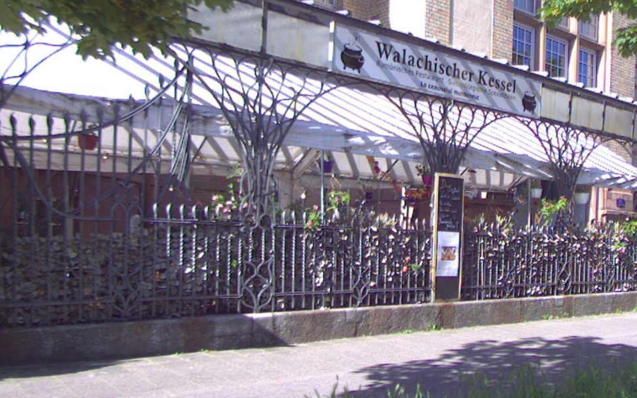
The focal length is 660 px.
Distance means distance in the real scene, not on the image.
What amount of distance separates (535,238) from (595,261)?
1688 mm

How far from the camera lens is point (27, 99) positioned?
6.21 metres

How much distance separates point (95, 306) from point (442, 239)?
4548 mm

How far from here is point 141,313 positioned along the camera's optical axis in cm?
656

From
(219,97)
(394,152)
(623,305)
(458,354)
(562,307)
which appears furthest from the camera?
(623,305)

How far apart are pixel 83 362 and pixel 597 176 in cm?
892

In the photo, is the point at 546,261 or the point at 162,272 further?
the point at 546,261

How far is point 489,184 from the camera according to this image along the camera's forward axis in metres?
15.0

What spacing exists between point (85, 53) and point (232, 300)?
449 cm

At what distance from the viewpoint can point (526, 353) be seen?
6.83m

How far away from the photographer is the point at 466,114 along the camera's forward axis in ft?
37.1

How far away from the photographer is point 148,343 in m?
6.44

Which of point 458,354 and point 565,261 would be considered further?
point 565,261

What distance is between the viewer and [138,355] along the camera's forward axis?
6.16 metres

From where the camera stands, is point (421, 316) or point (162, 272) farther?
point (421, 316)

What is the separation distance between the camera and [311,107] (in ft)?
27.8

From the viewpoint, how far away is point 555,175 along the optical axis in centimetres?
1054

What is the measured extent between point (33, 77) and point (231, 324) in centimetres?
290

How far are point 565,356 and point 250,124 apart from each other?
4150 mm

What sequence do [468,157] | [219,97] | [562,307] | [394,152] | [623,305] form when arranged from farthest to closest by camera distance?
[623,305]
[562,307]
[468,157]
[394,152]
[219,97]

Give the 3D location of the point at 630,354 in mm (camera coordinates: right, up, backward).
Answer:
(3442, -1646, -6937)

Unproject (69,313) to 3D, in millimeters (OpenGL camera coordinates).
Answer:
(-2246, -1012, -6227)

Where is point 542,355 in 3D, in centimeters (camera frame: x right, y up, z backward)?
(237, -158, -672)
